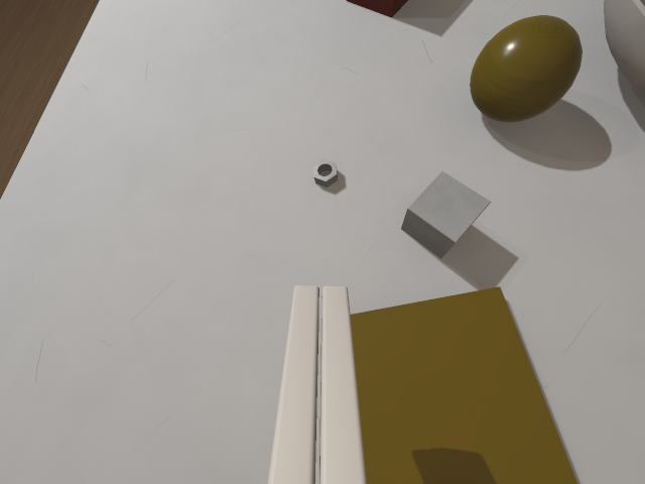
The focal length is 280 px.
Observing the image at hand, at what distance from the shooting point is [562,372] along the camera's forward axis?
146 mm

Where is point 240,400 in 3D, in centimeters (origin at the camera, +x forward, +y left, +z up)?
(16.3, 4.7, -9.1)

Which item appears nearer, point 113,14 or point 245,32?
point 245,32

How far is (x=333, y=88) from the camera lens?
232 millimetres

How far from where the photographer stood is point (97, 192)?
23.0cm

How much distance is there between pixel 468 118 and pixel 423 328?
0.154m

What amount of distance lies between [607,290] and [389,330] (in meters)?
0.122

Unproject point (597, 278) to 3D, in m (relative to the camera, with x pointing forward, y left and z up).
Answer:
(0.159, -0.154, -0.021)

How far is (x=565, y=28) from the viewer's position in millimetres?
151

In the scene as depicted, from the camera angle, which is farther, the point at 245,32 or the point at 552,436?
the point at 245,32

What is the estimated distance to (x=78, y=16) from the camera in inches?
69.58

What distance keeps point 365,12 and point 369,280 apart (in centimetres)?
24.6

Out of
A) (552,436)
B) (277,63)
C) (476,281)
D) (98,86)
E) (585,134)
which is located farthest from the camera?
(98,86)

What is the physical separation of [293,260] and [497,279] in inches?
4.86

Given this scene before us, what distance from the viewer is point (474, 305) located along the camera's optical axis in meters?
0.154

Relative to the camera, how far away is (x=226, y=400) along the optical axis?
164mm

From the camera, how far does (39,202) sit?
0.769 feet
